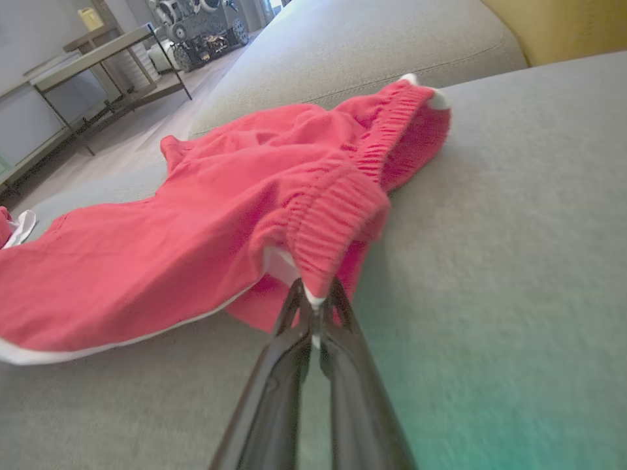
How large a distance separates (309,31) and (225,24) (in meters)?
2.81

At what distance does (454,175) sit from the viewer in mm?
182

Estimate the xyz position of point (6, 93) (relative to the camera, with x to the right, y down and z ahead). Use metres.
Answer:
(-1.809, -0.838, 1.872)

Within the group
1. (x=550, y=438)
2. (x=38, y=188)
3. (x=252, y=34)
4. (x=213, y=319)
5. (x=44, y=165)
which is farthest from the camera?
(x=252, y=34)

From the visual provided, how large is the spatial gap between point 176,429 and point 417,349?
0.11 meters

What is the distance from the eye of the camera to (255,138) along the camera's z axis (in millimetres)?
255

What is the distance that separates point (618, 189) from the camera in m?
0.14

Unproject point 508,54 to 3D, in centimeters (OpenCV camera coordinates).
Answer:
(26.5, -24.5, 44.7)

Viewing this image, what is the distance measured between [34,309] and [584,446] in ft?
0.83

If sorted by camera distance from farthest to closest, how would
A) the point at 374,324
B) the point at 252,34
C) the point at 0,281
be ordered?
the point at 252,34
the point at 0,281
the point at 374,324

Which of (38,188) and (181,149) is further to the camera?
(38,188)

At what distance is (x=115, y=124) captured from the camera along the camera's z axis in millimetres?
2410

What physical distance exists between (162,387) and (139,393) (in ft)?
0.04

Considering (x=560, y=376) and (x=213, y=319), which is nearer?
(x=560, y=376)

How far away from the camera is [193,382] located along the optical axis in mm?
142

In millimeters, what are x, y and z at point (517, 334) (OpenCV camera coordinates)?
(74, 36, 112)

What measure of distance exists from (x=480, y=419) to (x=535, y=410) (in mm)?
17

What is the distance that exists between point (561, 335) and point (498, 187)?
83 mm

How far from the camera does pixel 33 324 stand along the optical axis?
0.17 metres

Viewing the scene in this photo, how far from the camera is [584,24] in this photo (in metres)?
0.36

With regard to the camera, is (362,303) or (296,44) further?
(296,44)

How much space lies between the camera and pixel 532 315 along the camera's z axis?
4.53 inches

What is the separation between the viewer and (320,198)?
12.0cm
